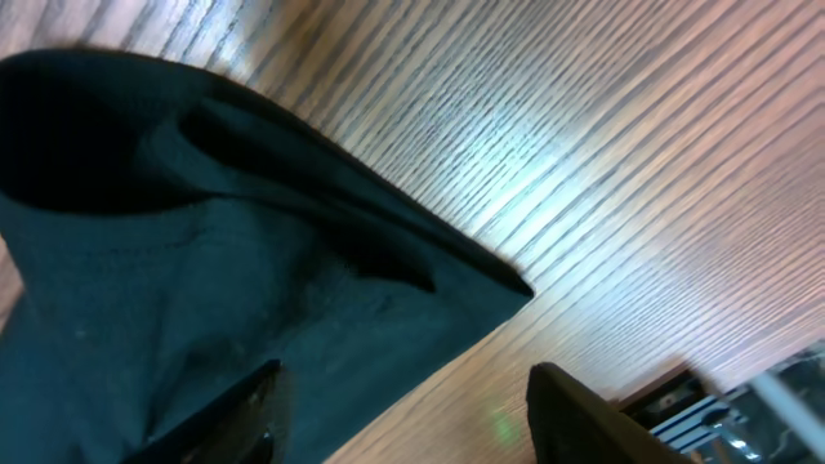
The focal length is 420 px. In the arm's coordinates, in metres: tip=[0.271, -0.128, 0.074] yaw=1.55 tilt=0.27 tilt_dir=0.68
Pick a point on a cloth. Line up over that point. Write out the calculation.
Cloth: at (222, 251)
Where the gripper would land: (372, 199)
Error right in the picture ≈ -0.059 m
Error up in the picture ≈ -0.017 m
Picture right, in the arm's axes = (cos(yaw), sin(yaw)) = (cos(1.55), sin(1.55)) = (0.021, 1.000)
Picture up, in the arm's axes = (-sin(yaw), cos(yaw)) = (-1.000, 0.021)
Move = error right * picture right + error up * picture up = -0.059 * (0.021, 1.000) + (-0.017) * (-1.000, 0.021) = (0.016, -0.059) m
New position = tip + move = (0.271, -0.128) + (0.016, -0.059) = (0.287, -0.187) m
Length of the move = sqrt(0.016^2 + (-0.059)^2) = 0.061 m
Lined up to begin with (within 0.02 m)? 0.061 >= 0.02, so no
